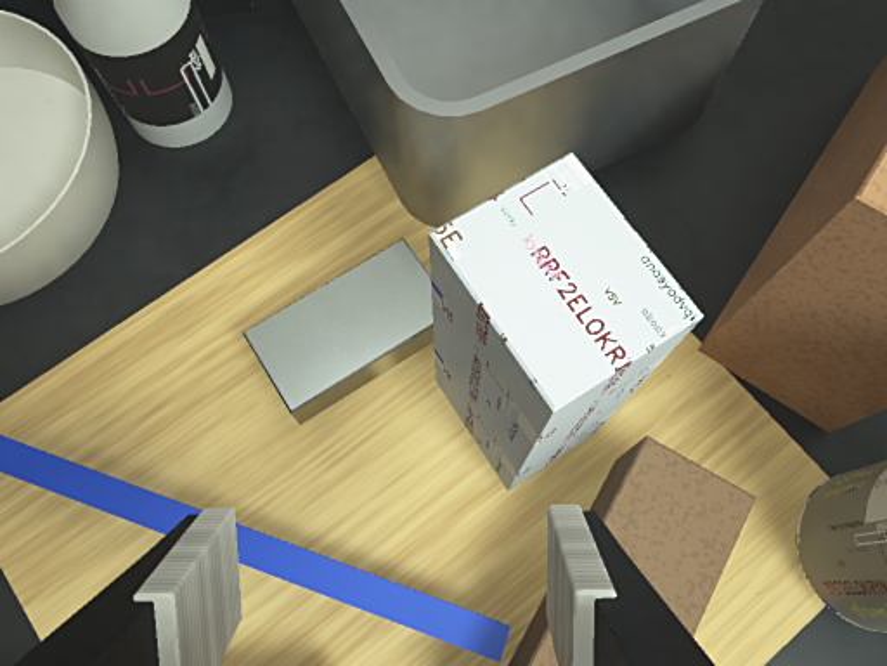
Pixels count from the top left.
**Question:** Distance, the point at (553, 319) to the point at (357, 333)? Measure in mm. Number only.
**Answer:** 121

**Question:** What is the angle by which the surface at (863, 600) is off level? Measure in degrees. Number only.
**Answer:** 90

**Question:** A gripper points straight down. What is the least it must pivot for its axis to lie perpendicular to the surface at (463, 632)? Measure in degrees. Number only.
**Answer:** 0

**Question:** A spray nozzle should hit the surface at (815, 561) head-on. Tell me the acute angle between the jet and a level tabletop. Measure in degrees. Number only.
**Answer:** 0

